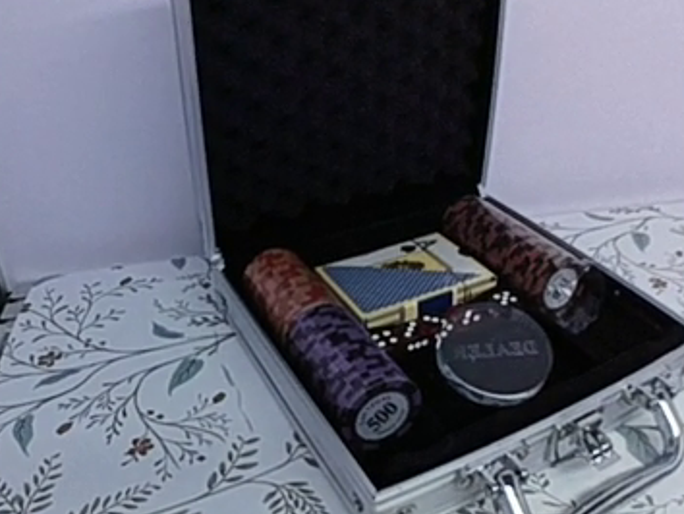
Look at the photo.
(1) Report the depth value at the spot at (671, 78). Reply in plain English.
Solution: I'd estimate 49.4cm.
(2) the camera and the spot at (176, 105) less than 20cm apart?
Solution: no
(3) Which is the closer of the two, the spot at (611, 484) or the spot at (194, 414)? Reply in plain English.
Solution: The spot at (611, 484) is closest.
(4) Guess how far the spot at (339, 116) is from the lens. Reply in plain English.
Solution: The camera is 38.9cm from the spot at (339, 116).
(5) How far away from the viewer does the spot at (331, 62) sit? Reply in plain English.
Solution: Maybe 36.6cm.
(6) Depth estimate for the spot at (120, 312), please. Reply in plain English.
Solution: About 41.4cm from the camera.
